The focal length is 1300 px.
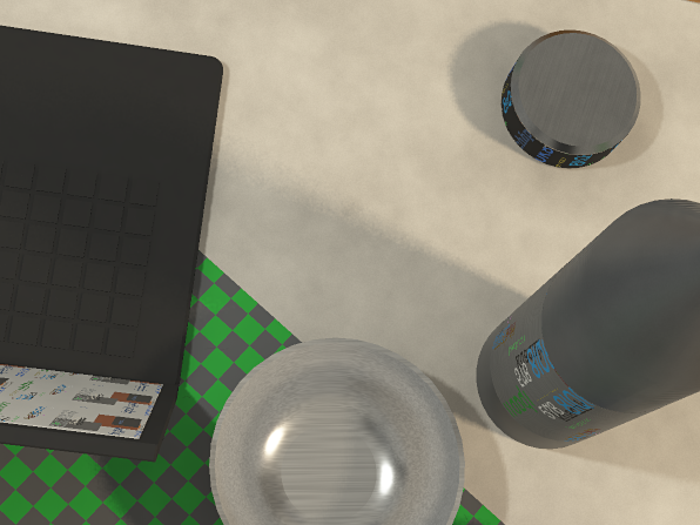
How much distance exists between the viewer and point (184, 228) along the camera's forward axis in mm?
794

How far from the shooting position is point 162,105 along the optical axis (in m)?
0.81

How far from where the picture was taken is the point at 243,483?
0.75m

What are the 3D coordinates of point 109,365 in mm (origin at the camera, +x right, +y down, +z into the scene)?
(-143, 61, 767)

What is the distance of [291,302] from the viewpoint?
0.80m

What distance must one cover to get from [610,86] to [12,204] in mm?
380

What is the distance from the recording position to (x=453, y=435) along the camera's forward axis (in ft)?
2.43

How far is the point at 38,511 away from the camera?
2.469ft

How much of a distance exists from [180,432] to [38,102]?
0.22 m

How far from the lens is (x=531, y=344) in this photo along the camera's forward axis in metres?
0.68

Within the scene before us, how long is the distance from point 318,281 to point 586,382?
23.0cm

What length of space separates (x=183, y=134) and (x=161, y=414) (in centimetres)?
21.9

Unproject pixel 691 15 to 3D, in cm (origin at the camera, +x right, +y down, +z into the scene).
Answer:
(23.2, -16.8, 88.8)

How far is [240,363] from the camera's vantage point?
0.79m
